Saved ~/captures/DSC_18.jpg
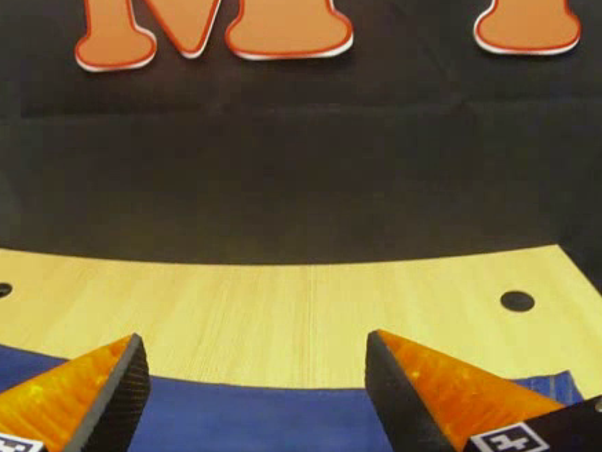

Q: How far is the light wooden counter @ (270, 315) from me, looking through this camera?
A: Around 59.1 centimetres
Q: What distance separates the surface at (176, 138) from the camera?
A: Around 52.8 centimetres
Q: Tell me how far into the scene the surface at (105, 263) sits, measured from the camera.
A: Around 69.6 centimetres
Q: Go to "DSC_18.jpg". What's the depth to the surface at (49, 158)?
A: Around 55.9 centimetres
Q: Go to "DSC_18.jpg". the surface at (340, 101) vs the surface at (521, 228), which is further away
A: The surface at (521, 228)
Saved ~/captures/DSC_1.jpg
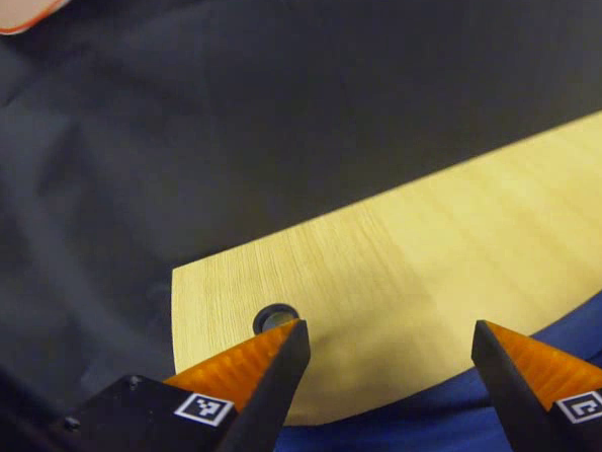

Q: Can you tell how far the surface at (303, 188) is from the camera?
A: Around 34.1 centimetres
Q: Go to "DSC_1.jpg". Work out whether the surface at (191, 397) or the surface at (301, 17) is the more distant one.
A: The surface at (301, 17)
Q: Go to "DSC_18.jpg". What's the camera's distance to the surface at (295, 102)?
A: Around 49.2 centimetres
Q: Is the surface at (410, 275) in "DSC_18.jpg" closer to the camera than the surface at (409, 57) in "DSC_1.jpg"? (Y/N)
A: N
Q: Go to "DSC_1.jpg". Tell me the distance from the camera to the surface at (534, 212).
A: Around 26.8 centimetres
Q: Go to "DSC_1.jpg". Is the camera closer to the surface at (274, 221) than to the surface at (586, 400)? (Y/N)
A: N
